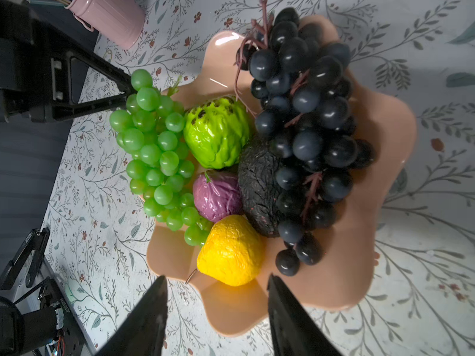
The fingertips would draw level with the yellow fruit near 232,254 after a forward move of 5.2 centimeters.
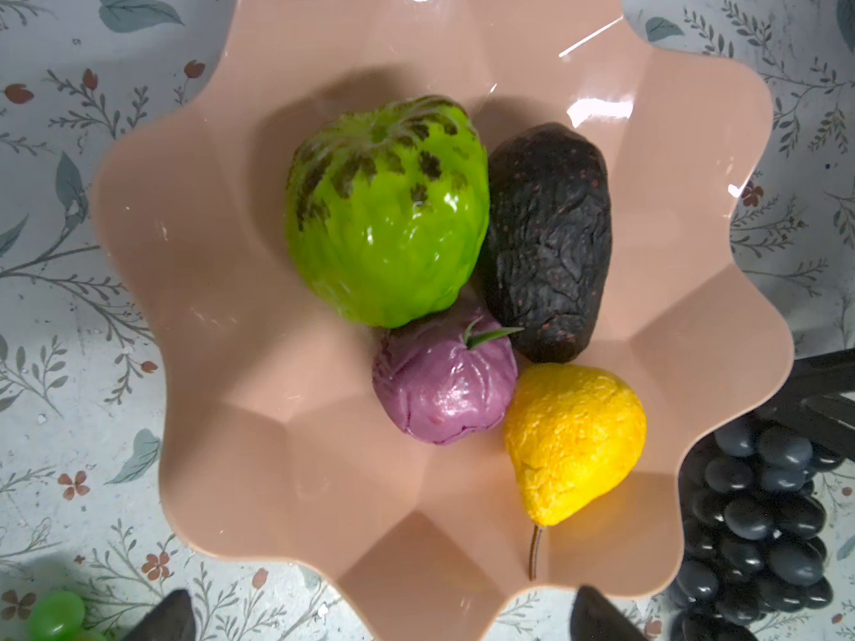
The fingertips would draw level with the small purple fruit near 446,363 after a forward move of 7.9 centimeters.
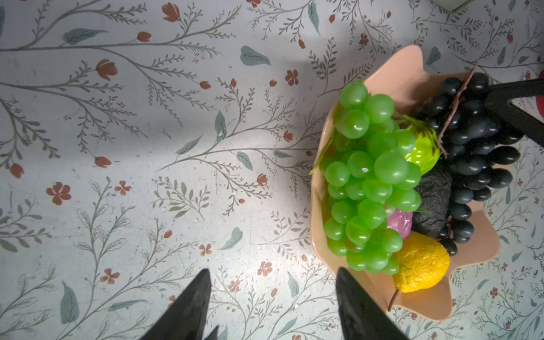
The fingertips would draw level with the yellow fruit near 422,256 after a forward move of 6.6 centimeters.
